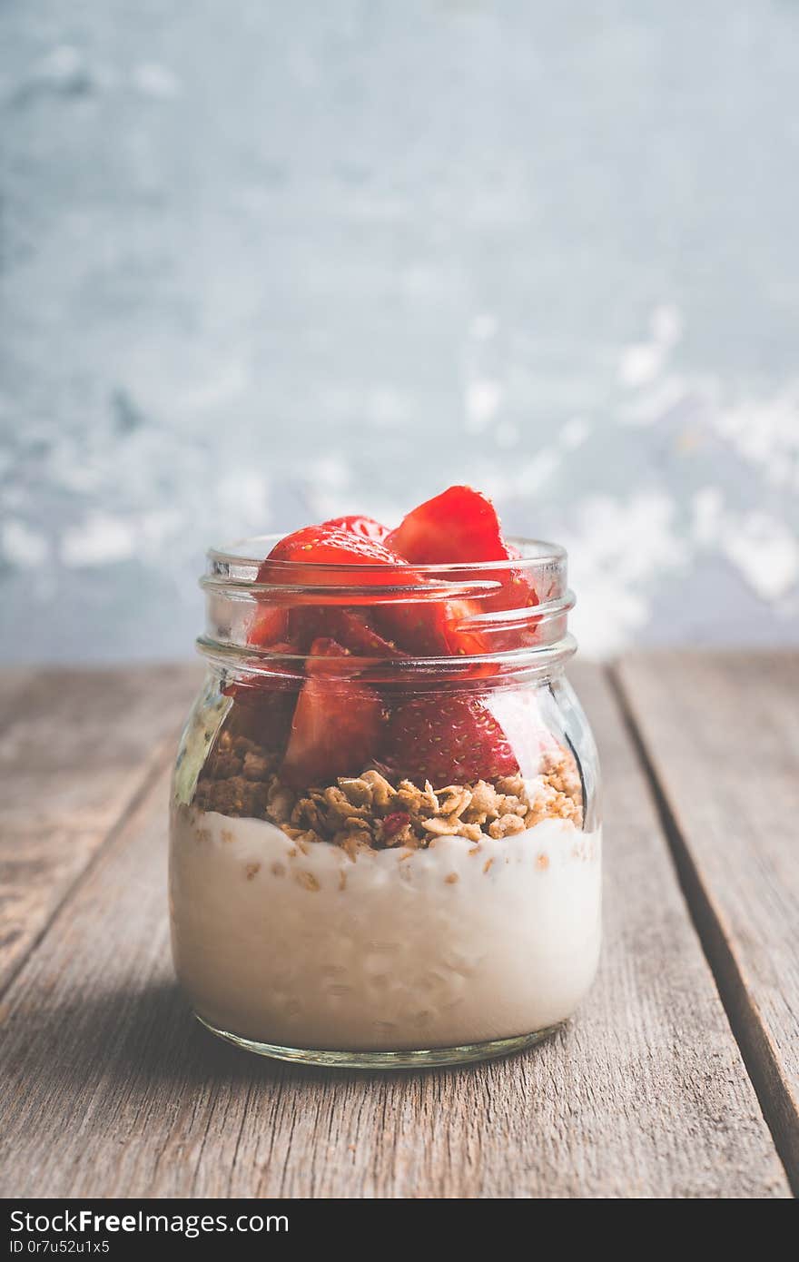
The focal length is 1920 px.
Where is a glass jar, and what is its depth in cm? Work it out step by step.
Pixel: (385, 813)
Edges: (381, 1063), (389, 566)
Apparent size = √((389 − 381)² + (1063 − 566)²) = 497 px
True size ≈ 9.1 cm
Depth = focal length × true size / apparent size = 1920 × 9.1 / 497 = 35.2 cm
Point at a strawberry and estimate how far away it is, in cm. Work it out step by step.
Pixel: (378, 615)
Edges: (277, 544), (446, 647)
Apparent size = √((446 − 277)² + (647 − 544)²) = 198 px
True size ≈ 3.6 cm
Depth = focal length × true size / apparent size = 1920 × 3.6 / 198 = 34.9 cm
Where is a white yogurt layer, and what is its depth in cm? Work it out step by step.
Pixel: (381, 935)
Edges: (173, 931), (597, 939)
Apparent size = √((597 − 173)² + (939 − 931)²) = 424 px
True size ≈ 7.7 cm
Depth = focal length × true size / apparent size = 1920 × 7.7 / 424 = 34.9 cm
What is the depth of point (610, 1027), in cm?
37.6
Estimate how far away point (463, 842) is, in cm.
34.5
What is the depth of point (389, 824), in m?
0.34
